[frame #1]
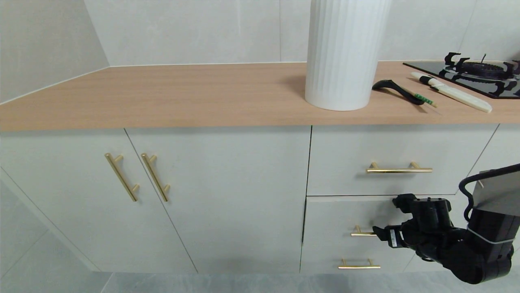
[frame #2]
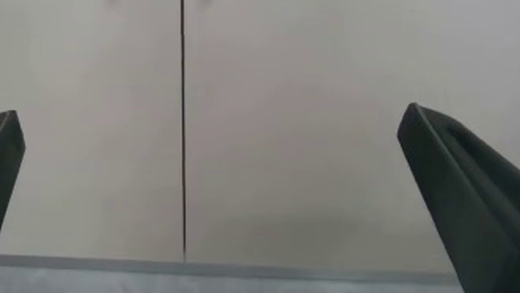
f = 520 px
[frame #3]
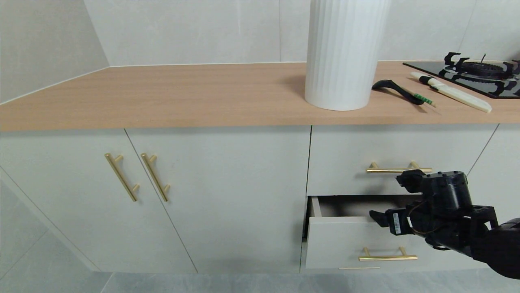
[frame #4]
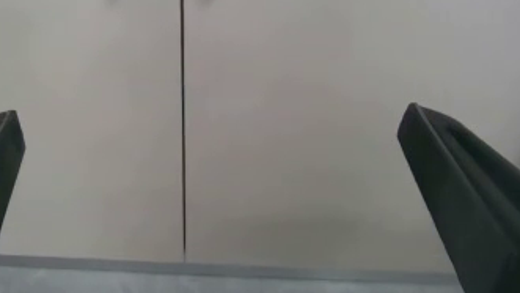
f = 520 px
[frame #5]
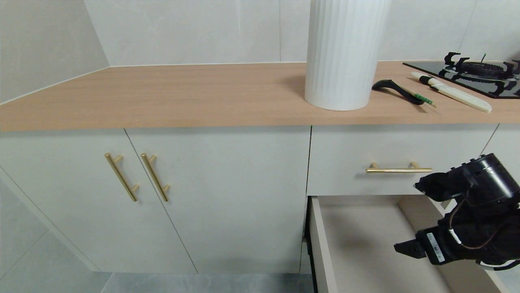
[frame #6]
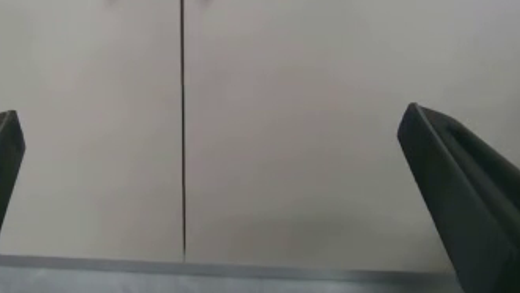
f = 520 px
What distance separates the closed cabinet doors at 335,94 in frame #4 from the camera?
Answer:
48.5 centimetres
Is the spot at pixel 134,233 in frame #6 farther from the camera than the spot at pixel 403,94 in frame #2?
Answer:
yep
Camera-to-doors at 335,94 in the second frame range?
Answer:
48.4 centimetres
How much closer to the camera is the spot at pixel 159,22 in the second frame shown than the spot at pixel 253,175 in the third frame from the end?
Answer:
13.2 centimetres
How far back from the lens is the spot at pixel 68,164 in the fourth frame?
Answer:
52.1 centimetres
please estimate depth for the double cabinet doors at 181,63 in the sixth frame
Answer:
44.6 centimetres
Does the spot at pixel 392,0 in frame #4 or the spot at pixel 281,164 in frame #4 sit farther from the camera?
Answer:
the spot at pixel 281,164 in frame #4
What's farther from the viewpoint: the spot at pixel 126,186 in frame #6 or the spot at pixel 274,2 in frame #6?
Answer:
the spot at pixel 126,186 in frame #6
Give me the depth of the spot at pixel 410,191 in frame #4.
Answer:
58.7 centimetres
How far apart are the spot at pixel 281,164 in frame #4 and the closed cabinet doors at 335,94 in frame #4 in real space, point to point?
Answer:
9.8 centimetres
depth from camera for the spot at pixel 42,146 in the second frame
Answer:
50.2 centimetres
